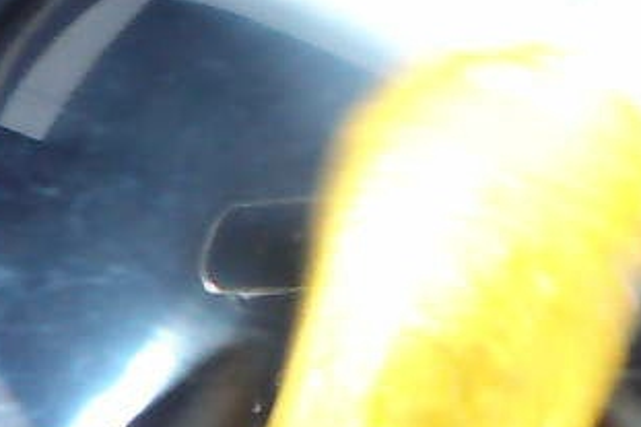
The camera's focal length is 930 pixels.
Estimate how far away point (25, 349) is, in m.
0.15
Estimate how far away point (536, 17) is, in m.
0.15
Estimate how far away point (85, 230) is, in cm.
15.1
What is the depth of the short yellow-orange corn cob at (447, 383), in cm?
10.5
